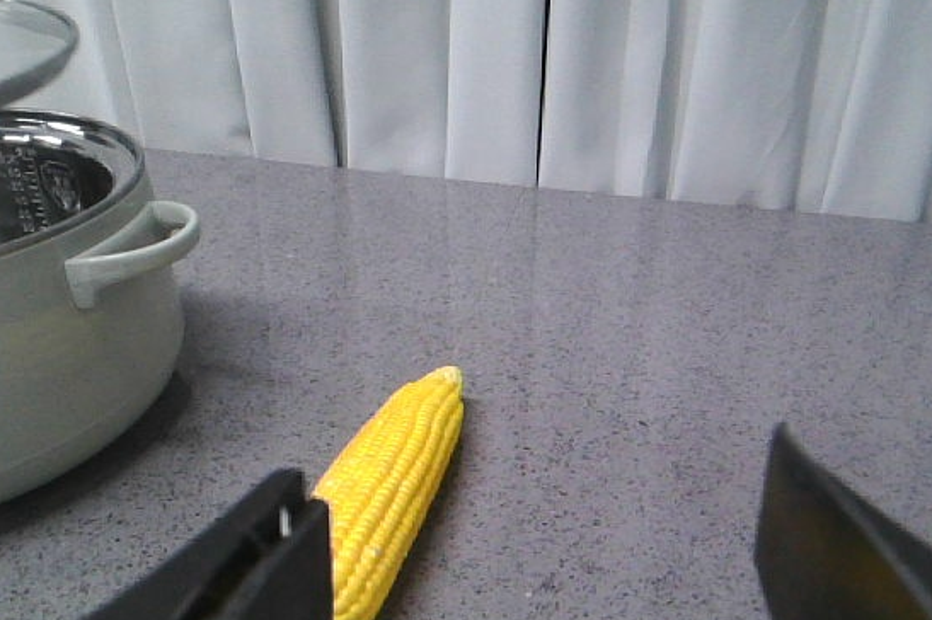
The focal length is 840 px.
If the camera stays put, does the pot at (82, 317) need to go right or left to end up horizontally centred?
right
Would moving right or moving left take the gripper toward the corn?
left
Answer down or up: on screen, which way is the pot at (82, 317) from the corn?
up
